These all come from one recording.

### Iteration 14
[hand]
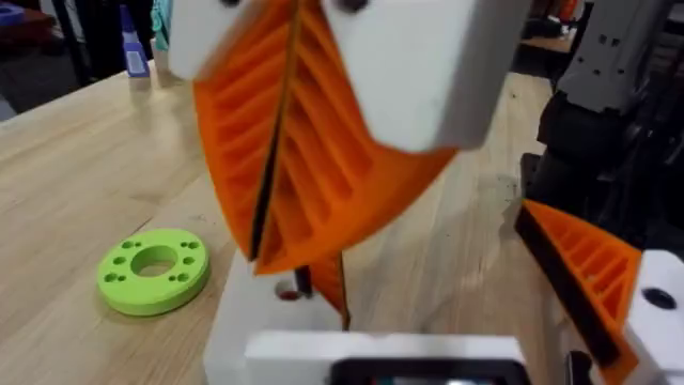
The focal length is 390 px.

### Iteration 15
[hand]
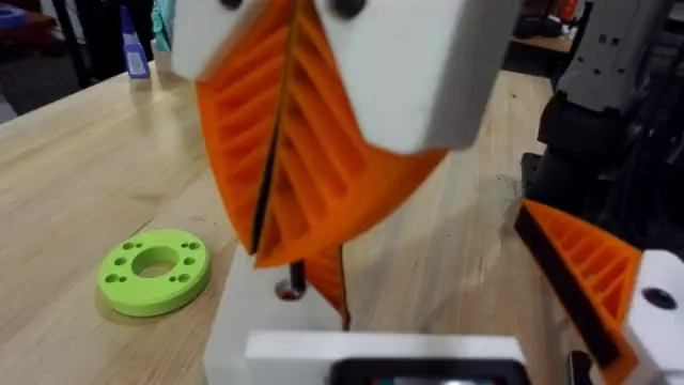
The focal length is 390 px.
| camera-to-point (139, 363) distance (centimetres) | 28.9 |
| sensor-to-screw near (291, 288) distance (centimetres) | 15.3 |
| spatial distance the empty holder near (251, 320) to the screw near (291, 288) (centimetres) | 3.8 |
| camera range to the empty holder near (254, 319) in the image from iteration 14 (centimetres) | 11.4 |
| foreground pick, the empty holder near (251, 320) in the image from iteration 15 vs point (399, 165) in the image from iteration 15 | point (399, 165) in the image from iteration 15 |
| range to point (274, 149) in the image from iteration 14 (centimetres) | 11.7 |
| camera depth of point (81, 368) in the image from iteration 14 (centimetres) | 28.2 |
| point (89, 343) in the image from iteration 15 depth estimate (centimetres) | 29.8 |
